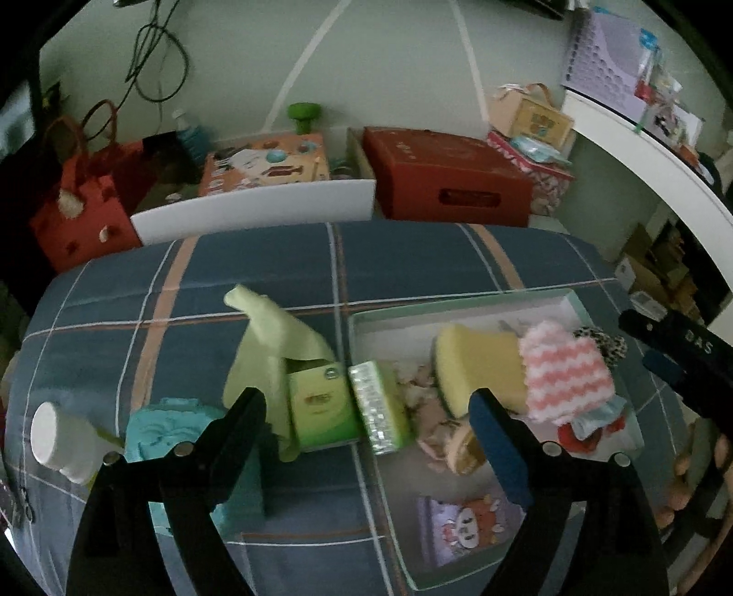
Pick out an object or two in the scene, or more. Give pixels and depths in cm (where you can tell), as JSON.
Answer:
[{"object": "white cup", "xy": [55, 440]}, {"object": "orange round packet", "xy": [463, 451], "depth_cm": 17.2}, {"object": "light green cloth", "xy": [270, 339], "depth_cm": 22.8}, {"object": "pink-and-white zigzag cloth", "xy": [566, 372], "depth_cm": 18.6}, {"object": "yellow sponge", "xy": [476, 361], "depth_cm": 20.4}, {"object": "red crate", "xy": [449, 183], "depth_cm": 46.6}]

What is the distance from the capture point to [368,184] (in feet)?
1.294

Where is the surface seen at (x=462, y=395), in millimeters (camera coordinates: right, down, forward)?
(72, 58, 191)

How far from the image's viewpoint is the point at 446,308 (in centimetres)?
27.2

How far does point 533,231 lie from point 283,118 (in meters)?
0.596

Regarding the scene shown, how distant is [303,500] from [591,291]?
479 millimetres

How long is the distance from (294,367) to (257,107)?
616mm

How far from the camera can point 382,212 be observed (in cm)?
52.9

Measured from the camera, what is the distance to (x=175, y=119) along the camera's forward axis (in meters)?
0.414

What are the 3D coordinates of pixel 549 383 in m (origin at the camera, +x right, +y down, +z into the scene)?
(0.148, 0.054, 0.186)

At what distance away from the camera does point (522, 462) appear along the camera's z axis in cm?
6.6

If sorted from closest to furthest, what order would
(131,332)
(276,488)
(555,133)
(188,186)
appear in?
(276,488), (131,332), (188,186), (555,133)

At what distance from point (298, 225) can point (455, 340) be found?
0.892 ft

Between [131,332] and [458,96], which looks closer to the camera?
[131,332]

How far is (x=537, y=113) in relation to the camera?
47.0 centimetres

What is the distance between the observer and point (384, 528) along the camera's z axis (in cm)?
17.1

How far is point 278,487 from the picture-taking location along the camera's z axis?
7.27 inches

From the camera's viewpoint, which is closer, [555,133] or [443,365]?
[443,365]
